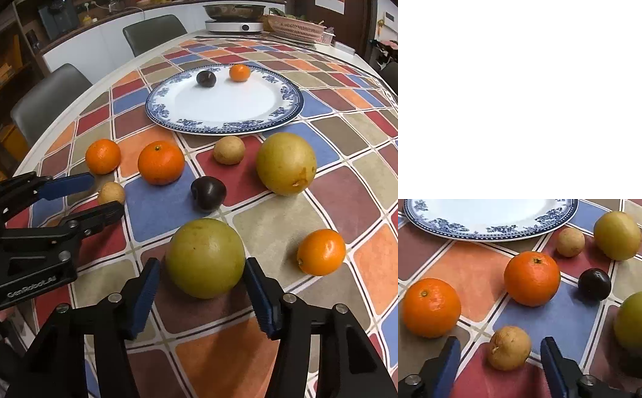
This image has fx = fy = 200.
Do you think the small tan fruit @ (509,348) or the table @ (469,270) is closer to the camera? Answer in a sentence. Answer: Comparing the small tan fruit @ (509,348) and the table @ (469,270), the smaller distance from the camera belongs to the small tan fruit.
Is the camera more than 82 millimeters away from the surface at (622,380)? (Y/N) Answer: Y.
Please tell me whether the surface at (613,263) or the surface at (579,218) is farther from the camera. Answer in a sentence. Answer: Given the surface at (613,263) and the surface at (579,218), the farther one from the lens is the surface at (579,218).
What's the distance to the surface at (526,295) from the camera position? Answer in a sentence. Answer: Looking through the camera, the surface at (526,295) is about 135 millimeters away.
Say the depth of the surface at (625,222). Answer in a sentence. Answer: The surface at (625,222) lies at roughly 161 millimeters from the camera.
Compute the depth of the surface at (507,212) in camera coordinates. Answer in a sentence. Answer: Along the camera's viewing axis, the surface at (507,212) is 211 millimeters out.
Let me know the depth of the surface at (505,384). Answer in a sentence. Answer: The estimated depth of the surface at (505,384) from the camera is 121 millimeters.
